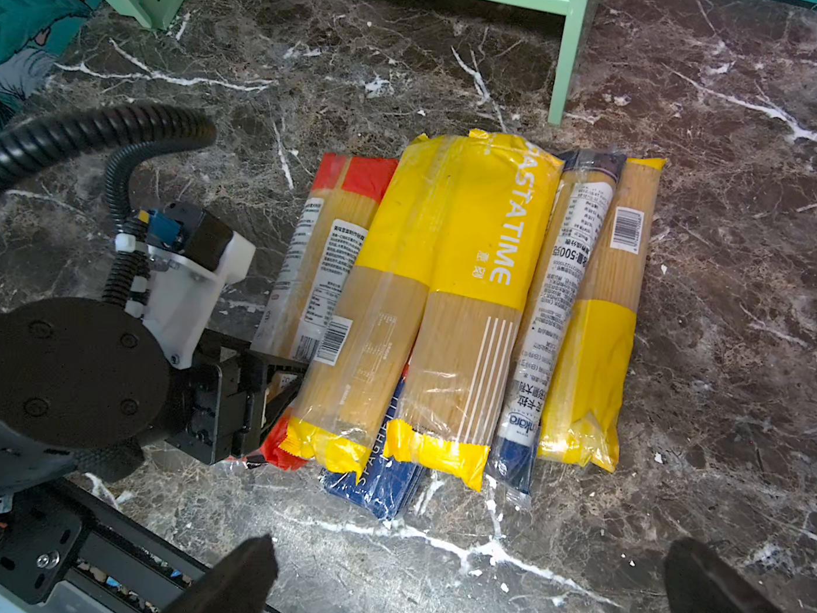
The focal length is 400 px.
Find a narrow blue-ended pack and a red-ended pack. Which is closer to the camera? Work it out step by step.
Narrow blue-ended pack: pixel (561, 310), depth: about 30.9 cm
Red-ended pack: pixel (330, 238), depth: about 35.6 cm
Depths: 30.9 < 35.6
Closer to the camera: narrow blue-ended pack
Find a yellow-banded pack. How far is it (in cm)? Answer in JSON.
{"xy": [611, 334], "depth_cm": 31.7}
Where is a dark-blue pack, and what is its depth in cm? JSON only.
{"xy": [379, 487], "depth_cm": 30.5}
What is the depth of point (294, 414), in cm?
31.9
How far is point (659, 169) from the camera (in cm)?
35.8
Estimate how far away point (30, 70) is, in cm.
50.9
